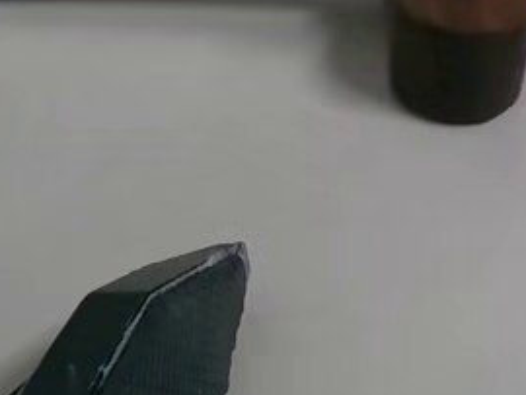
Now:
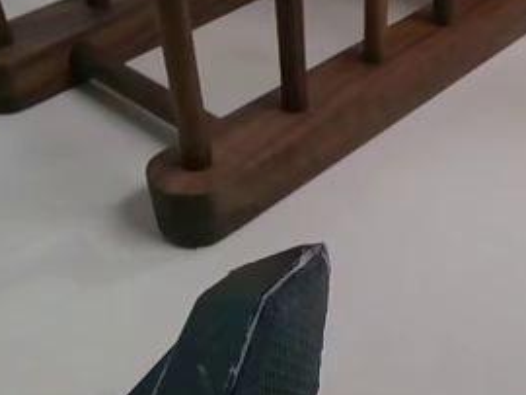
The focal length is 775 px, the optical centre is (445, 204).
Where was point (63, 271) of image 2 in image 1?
out of view
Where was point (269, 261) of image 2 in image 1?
on the gripper
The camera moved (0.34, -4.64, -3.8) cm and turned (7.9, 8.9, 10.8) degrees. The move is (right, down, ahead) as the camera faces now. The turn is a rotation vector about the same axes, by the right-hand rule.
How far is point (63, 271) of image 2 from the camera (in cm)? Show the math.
In image 1: out of view, so can't triangulate
Depth by eye ≈ 20.5 cm
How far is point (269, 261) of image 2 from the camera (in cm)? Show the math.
In image 1: it moves with the camera, so can't triangulate
Depth by eye ≈ 9.5 cm
